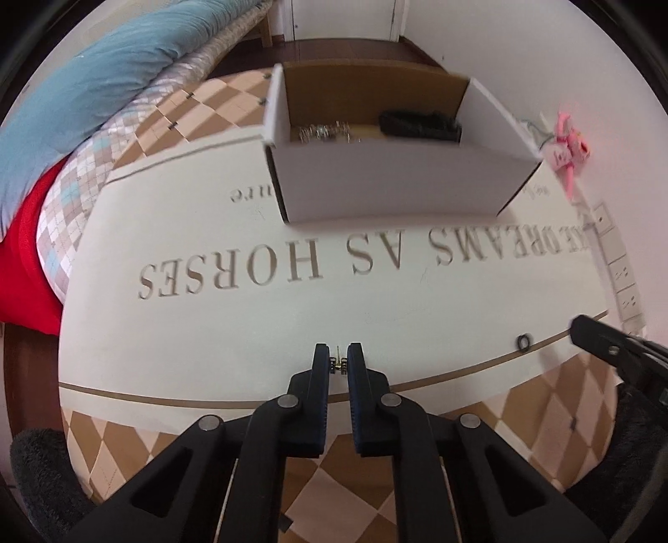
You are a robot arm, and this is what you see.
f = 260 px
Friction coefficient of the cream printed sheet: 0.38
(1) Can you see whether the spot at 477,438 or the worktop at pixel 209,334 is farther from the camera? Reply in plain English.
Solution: Of the pair the spot at 477,438 and the worktop at pixel 209,334, the one farther out is the worktop at pixel 209,334.
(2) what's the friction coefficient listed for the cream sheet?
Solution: 0.38
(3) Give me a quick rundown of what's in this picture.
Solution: A black two-jaw gripper holds a tiny metallic item over a table with a checkered surface and a cream printed sheet, with an open white box towards the back and bedding off to the left.
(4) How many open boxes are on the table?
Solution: There is one open box on the table.
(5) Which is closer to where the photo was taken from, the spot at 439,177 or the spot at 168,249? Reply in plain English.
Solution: Comparing how far the spot at 439,177 and the spot at 168,249 are from the camera, the nearer is the spot at 439,177.
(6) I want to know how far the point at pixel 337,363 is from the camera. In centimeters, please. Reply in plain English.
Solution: From the lens, the point at pixel 337,363 is about 14.3 cm away.
